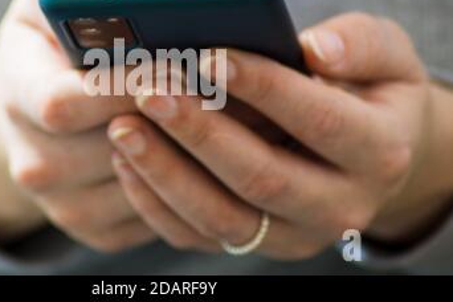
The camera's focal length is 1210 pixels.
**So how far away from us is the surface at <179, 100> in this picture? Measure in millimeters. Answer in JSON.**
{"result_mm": 366}

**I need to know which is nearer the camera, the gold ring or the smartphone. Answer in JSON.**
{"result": "smartphone"}

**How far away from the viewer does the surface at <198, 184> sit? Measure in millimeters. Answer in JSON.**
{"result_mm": 397}

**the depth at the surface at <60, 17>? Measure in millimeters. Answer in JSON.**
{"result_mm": 349}

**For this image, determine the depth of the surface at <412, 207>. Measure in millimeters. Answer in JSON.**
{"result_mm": 451}

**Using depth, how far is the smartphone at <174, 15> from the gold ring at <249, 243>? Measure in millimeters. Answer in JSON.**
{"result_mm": 108}

